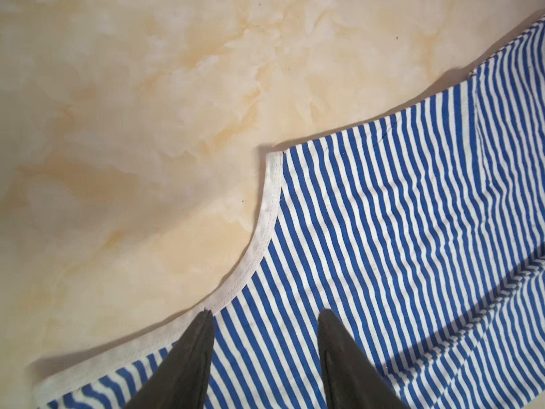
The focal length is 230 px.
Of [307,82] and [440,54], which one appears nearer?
[307,82]

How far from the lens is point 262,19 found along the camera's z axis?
15.3cm

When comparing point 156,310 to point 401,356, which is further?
point 401,356

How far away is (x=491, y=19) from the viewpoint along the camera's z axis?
0.648 feet

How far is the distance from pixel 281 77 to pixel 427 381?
0.271 metres

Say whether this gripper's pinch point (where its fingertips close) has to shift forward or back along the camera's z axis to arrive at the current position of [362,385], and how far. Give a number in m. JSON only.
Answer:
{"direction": "back", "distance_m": 0.034}

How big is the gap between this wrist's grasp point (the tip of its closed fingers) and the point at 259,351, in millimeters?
97

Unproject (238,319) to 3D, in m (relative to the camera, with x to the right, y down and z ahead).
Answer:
(-0.025, 0.079, 0.169)

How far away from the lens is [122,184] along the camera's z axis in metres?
0.142

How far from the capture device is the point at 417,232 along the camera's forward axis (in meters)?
0.201

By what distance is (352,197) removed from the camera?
0.182 m

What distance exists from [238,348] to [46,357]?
124 millimetres

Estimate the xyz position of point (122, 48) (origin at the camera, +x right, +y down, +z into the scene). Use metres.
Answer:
(-0.094, -0.090, 0.135)

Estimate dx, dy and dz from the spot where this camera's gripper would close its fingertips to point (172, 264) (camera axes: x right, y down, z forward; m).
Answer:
(-0.064, -0.009, 0.059)

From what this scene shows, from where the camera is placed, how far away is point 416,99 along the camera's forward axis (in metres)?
0.188

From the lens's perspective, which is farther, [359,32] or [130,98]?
[359,32]

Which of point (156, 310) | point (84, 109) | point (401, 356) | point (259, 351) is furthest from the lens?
point (401, 356)

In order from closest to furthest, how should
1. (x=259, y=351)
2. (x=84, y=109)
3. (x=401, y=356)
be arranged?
(x=84, y=109) < (x=259, y=351) < (x=401, y=356)

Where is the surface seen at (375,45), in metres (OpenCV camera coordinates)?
(0.078, -0.113, 0.174)

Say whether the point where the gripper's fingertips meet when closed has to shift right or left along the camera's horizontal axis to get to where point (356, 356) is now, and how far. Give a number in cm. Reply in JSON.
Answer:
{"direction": "right", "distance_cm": 3.0}

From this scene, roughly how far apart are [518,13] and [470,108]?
95 millimetres

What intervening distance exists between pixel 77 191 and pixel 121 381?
12.4 cm

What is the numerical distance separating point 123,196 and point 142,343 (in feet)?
0.313

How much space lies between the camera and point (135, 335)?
0.154m

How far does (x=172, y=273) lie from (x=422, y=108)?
225mm

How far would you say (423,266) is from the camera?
205 mm

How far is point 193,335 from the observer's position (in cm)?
7.7
